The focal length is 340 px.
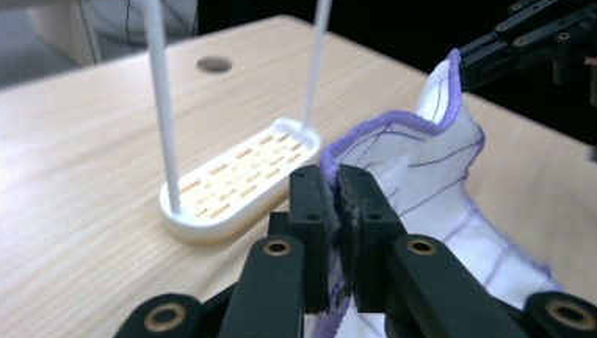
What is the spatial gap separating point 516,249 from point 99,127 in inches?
16.24

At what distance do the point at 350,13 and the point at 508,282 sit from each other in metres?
1.068

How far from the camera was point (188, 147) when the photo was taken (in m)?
0.340

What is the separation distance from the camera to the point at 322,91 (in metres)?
0.461

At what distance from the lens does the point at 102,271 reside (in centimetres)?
23.4

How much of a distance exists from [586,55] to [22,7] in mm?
1631

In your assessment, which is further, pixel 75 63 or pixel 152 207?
pixel 75 63

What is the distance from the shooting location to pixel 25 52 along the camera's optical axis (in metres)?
1.592

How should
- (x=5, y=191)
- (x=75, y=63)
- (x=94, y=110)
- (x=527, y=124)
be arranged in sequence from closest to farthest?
(x=5, y=191) < (x=94, y=110) < (x=527, y=124) < (x=75, y=63)

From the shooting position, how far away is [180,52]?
1.601 feet

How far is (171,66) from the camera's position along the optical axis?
17.87 inches

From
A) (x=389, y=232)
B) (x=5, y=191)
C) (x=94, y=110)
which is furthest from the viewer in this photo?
(x=94, y=110)

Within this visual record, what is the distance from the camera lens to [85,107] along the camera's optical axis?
36.4 cm

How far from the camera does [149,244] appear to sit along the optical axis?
25.4 centimetres

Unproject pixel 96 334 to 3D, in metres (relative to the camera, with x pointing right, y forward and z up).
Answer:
(-0.122, 0.204, -0.100)

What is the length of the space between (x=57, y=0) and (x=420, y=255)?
5.490 feet

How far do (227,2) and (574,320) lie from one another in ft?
5.130

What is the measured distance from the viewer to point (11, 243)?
0.240m

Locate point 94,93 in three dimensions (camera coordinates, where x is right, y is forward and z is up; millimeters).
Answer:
(-231, 386, 87)

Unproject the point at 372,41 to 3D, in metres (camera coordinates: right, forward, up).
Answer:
(0.247, 1.136, 0.429)

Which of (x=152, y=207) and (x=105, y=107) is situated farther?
(x=105, y=107)

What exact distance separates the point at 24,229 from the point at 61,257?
0.137ft

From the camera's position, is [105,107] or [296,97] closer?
[105,107]
